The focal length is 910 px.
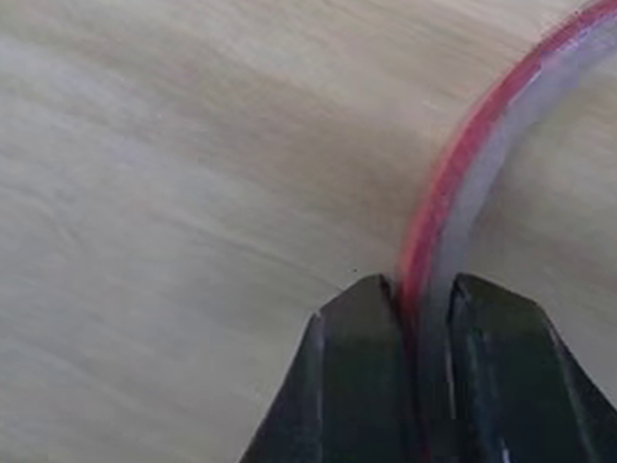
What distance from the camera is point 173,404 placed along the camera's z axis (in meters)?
0.115

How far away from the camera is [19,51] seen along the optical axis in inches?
4.33

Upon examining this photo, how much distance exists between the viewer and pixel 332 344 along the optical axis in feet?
0.261

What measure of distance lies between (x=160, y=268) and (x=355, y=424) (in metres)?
0.048

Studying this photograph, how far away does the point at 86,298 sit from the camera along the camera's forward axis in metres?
0.113

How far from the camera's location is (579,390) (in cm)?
7.4

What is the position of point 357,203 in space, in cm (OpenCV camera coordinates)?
(0.6, -0.3, 10.9)

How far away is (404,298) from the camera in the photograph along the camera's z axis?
0.340 ft

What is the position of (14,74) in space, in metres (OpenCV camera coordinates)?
(-0.035, -0.019, 0.110)

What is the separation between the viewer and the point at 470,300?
0.086 metres

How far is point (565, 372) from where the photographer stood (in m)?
0.076

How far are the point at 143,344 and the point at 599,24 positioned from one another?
2.65 inches

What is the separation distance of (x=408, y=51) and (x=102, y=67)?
0.037 metres

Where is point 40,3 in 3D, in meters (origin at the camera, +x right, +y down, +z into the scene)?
(-0.032, -0.027, 0.109)

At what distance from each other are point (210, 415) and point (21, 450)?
2.5cm

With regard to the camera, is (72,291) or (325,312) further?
(72,291)

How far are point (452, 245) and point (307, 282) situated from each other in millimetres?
18

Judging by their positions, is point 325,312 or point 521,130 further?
point 521,130

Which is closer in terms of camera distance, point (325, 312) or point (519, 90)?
point (325, 312)

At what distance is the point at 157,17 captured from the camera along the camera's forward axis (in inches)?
4.28
